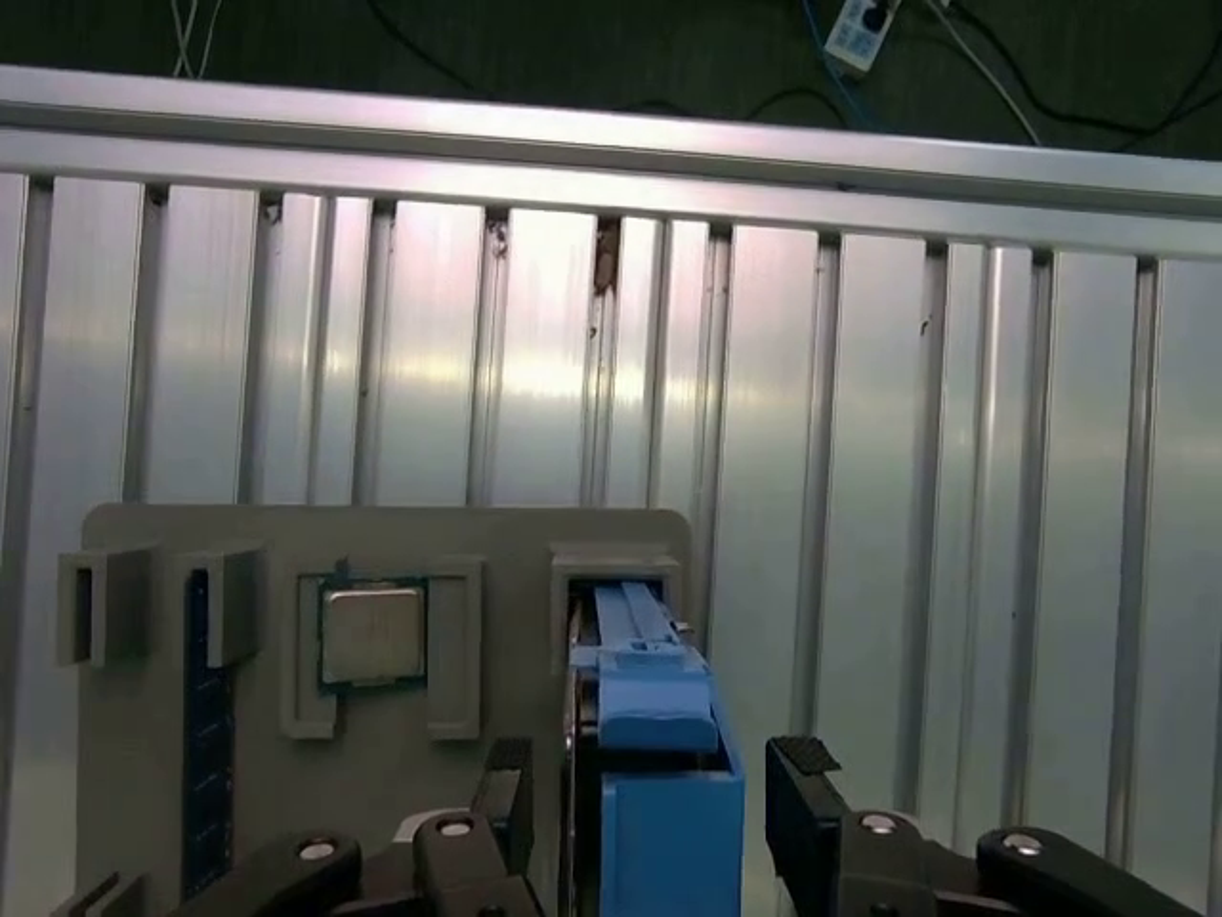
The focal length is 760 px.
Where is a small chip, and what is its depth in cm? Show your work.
Location: (371, 621)
Edge pixels: (321, 636), (422, 636)
Size in the image = 422 - 321 = 101 px
Physical size: about 3.2 cm
Depth = focal length * physical size / size in the image = 760 * 3.2 / 101 = 24.1 cm
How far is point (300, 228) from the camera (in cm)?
26.8
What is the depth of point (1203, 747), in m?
0.277
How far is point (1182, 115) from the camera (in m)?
1.162
